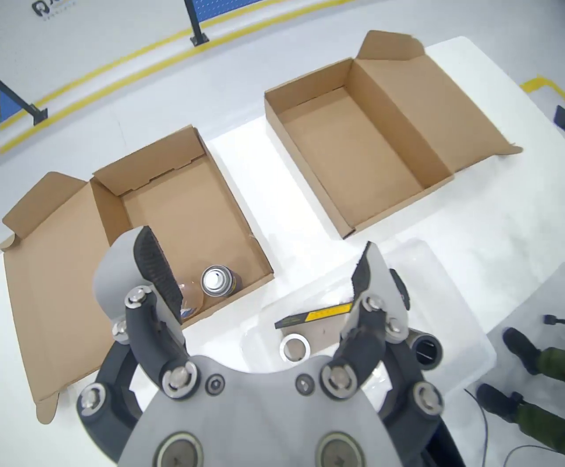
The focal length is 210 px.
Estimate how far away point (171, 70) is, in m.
1.66
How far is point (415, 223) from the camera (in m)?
0.40
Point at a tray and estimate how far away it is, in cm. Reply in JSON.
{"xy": [442, 283], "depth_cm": 28.4}
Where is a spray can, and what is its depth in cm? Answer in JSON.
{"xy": [216, 281], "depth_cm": 28.3}
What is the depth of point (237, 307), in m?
0.38
